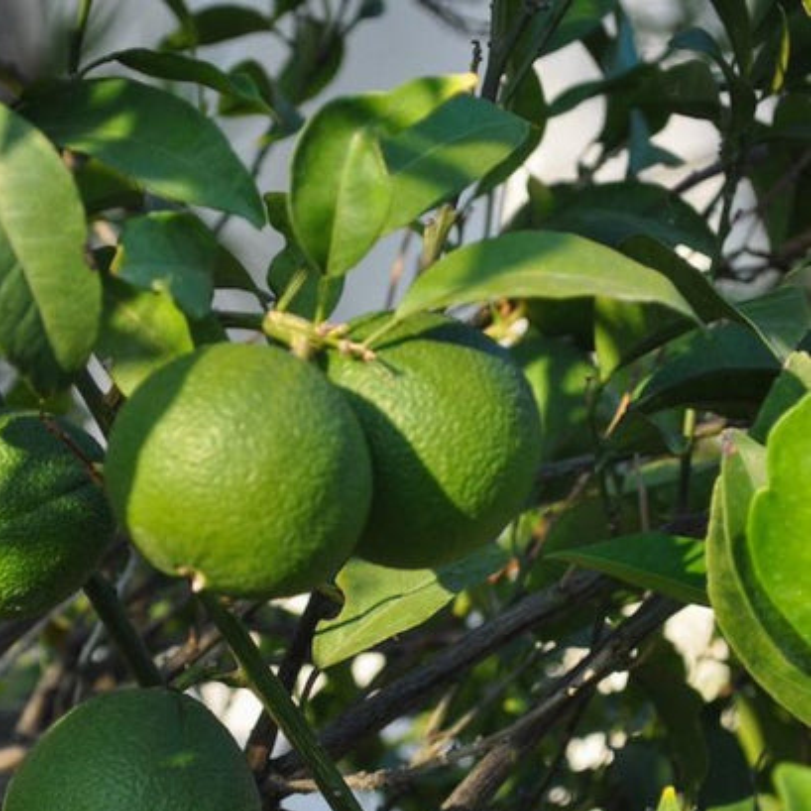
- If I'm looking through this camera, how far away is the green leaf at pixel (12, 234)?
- 0.649 meters or so.
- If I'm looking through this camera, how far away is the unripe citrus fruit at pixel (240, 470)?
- 0.650 meters or so.
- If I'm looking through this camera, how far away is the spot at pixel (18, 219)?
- 0.649 meters or so.
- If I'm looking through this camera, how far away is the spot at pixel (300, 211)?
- 0.686 meters or so.
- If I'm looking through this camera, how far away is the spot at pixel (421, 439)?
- 0.686 meters or so.
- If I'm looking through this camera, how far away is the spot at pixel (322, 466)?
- 0.647 meters or so.
